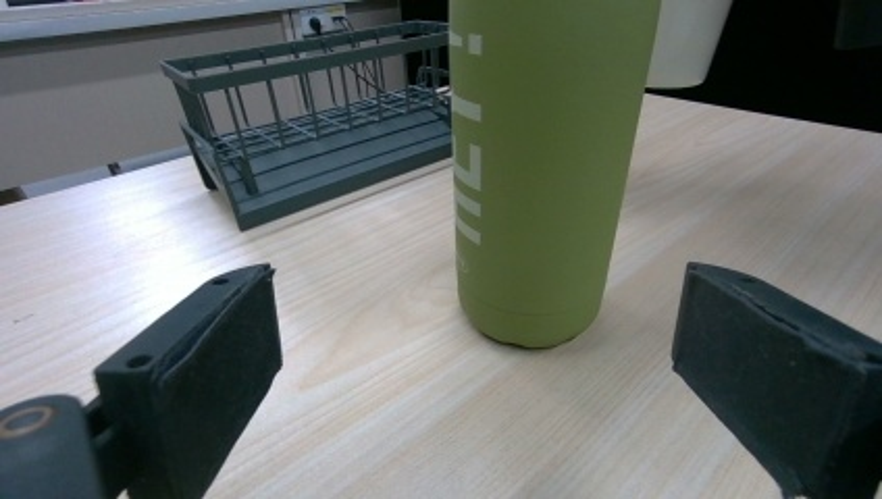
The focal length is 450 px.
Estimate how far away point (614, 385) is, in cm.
18.5
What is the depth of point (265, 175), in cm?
34.1
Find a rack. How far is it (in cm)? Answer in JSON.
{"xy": [313, 146], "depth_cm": 37.5}
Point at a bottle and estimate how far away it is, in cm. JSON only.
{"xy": [539, 156], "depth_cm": 15.2}
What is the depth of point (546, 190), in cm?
15.8
